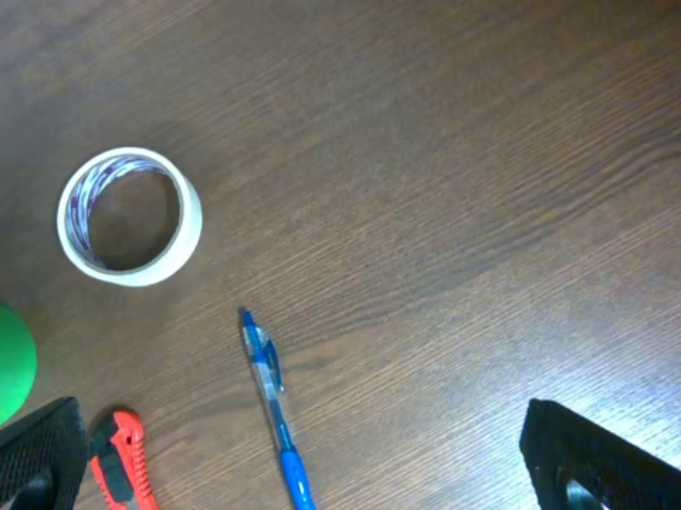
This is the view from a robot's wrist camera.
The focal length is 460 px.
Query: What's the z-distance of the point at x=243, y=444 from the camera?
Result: 28.5 cm
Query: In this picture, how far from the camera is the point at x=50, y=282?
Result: 30.6 cm
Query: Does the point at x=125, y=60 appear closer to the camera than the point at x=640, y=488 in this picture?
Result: no
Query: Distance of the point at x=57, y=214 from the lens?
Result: 28.6 cm
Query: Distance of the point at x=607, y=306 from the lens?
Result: 29.7 cm
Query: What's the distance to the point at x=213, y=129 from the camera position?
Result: 32.4 cm
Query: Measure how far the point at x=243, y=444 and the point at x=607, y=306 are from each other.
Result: 24.4 cm
